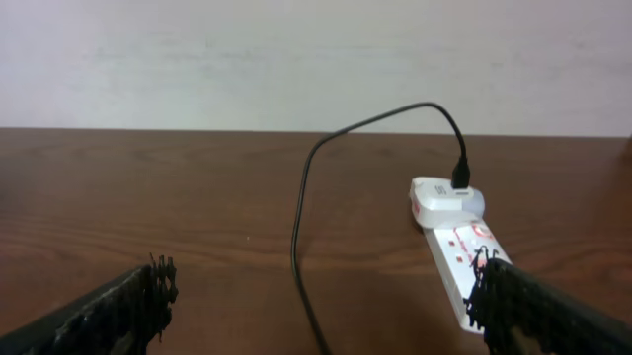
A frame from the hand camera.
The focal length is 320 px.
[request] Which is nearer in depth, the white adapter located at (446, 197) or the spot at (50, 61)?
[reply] the white adapter located at (446, 197)
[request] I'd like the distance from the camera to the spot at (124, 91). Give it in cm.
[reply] 60.4 cm
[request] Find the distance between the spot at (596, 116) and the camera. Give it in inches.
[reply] 22.9 in
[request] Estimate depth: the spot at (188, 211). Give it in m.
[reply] 0.406 m
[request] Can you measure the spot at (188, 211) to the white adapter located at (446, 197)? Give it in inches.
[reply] 12.1 in
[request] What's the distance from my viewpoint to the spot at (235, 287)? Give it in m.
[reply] 0.302 m
